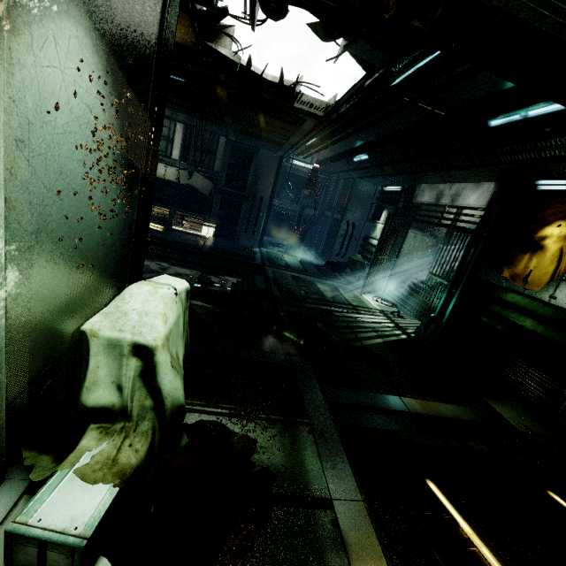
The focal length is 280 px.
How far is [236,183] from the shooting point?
1263cm

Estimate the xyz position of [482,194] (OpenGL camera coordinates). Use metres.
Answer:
(5.33, 2.38, -7.57)

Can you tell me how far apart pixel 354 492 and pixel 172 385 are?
150 cm

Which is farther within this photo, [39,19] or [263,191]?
[263,191]

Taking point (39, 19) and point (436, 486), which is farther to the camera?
point (436, 486)

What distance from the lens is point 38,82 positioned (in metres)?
1.20

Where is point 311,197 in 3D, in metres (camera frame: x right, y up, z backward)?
(1.62, 4.80, -15.91)

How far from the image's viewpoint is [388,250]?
10.5 meters

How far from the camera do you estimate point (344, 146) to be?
11.8 meters

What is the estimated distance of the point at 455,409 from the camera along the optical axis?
15.3ft

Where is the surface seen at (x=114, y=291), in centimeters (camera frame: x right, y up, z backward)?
(-154, -8, -258)

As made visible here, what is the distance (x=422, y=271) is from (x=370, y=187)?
4.85m

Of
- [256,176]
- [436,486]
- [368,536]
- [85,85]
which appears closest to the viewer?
[85,85]

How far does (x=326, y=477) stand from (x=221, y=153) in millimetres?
12807

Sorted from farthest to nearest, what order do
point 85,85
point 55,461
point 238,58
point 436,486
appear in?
point 238,58
point 436,486
point 55,461
point 85,85

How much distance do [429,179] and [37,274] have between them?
10.2m

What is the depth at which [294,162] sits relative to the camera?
1563 centimetres

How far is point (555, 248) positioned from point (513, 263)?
0.82 meters

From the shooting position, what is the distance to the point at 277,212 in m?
17.0

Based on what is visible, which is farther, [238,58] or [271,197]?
[271,197]

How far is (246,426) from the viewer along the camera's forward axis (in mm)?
2285

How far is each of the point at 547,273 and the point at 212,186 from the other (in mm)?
11707

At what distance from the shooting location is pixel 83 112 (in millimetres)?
1556
